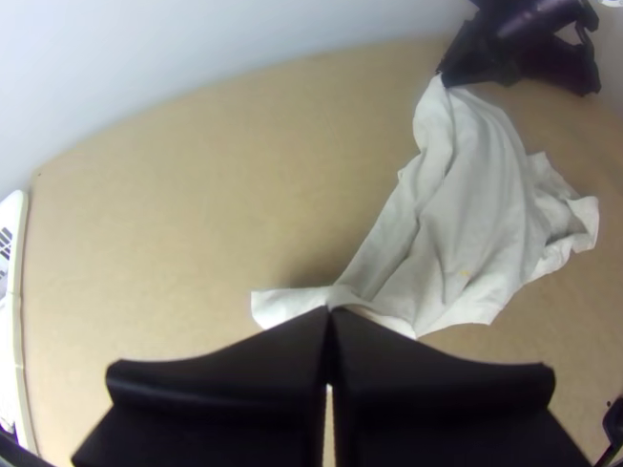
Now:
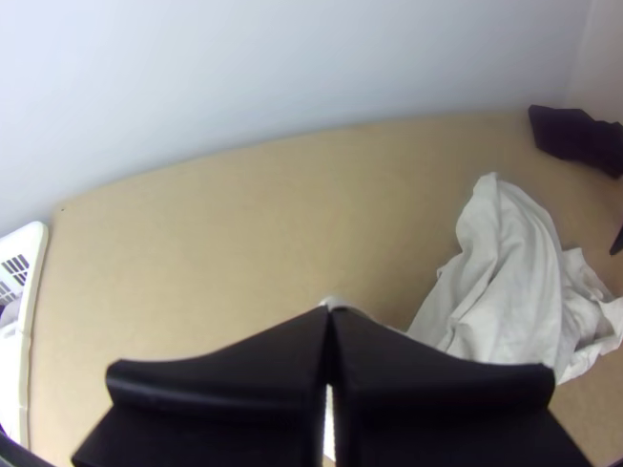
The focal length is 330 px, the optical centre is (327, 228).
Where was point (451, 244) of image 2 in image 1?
[412, 149]
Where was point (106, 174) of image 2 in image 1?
[78, 138]
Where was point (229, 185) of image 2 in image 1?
[194, 123]
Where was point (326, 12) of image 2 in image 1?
out of view
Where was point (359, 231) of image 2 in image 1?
[320, 146]
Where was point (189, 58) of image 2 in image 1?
[146, 15]
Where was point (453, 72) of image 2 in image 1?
[408, 1]
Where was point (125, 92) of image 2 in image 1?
[88, 56]
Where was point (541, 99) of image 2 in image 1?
hidden
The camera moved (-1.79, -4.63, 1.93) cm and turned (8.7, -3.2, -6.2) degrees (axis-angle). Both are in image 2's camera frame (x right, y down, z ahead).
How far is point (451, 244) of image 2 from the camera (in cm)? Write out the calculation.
Match in image 1: (412, 149)
Lens distortion: too large to triangulate
Depth by eye ≈ 41.0 cm
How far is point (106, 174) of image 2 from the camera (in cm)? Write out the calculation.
Match in image 1: (78, 138)
Lens distortion: too large to triangulate
Depth by eye ≈ 56.9 cm
